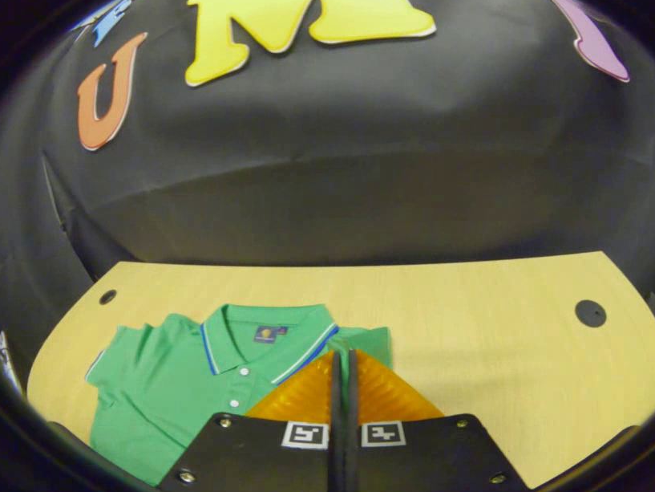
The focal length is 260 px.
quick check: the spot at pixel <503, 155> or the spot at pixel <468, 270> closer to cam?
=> The spot at pixel <503, 155>
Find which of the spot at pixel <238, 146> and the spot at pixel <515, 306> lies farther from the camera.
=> The spot at pixel <238, 146>
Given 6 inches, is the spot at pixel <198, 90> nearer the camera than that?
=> No
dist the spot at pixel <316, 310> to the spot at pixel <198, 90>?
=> 15.5 inches
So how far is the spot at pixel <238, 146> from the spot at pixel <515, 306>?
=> 17.2 inches
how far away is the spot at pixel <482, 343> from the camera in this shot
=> 8.9 inches
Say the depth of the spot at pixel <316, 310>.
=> 12.4 inches
